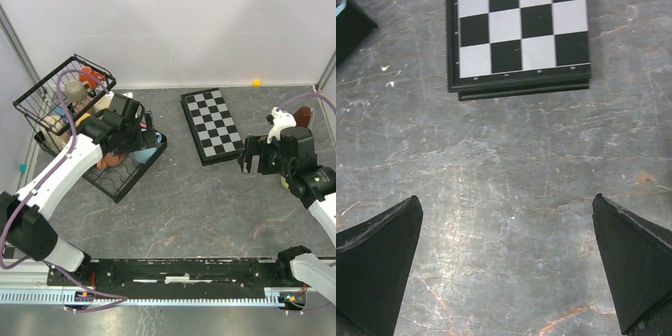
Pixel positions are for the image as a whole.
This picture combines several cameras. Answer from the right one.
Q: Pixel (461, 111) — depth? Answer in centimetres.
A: 37.8 centimetres
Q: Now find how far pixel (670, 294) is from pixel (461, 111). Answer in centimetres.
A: 33.3 centimetres
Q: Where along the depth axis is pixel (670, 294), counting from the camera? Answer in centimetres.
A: 7.7 centimetres
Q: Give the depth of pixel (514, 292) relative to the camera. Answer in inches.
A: 13.8 inches
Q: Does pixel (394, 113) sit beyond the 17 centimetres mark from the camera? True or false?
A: true
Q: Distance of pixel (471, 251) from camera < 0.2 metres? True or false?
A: false
